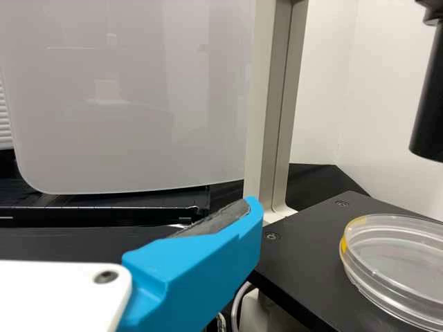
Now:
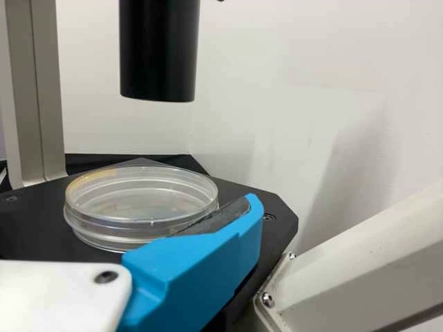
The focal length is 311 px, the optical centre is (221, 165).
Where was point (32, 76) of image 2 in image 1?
[278, 120]
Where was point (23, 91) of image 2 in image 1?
[270, 134]
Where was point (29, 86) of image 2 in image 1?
[275, 129]
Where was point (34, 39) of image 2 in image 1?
[284, 87]
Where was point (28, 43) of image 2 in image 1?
[279, 91]
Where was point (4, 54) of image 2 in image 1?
[261, 103]
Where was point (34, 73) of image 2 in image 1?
[280, 117]
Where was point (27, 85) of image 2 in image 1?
[273, 128]
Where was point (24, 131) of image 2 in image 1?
[266, 167]
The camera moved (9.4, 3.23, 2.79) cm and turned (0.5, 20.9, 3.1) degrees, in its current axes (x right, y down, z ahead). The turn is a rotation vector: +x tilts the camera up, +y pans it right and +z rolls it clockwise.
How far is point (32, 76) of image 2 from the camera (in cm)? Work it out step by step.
Same point in image 1: (278, 120)
Lens distortion: small
With the camera's turn undone = (278, 120) rotated by (-0.5, -20.9, -3.1) degrees = (161, 123)
Disparity in x = 161 - 32 = 129 px
Pixels from centre = 161 - 221 = -60 px
Depth = (focal length · move right - pixels from centre · move ahead) / disparity = (311 · 9.4 - (-60) · 2.79) / 129 = (2923.4 - (-167.4)) / 129 = 3090.8 / 129 = 24.0 cm
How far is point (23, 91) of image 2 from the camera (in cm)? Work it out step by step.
Same point in image 1: (270, 134)
Lens distortion: small
With the camera's turn undone = (270, 134) rotated by (-0.5, -20.9, -3.1) degrees = (154, 137)
Disparity in x = 154 - 23 = 131 px
Pixels from centre = 154 - 221 = -67 px
Depth = (focal length · move right - pixels from centre · move ahead) / disparity = (311 · 9.4 - (-67) · 2.79) / 131 = (2923.4 - (-186.93)) / 131 = 3110.33 / 131 = 23.7 cm
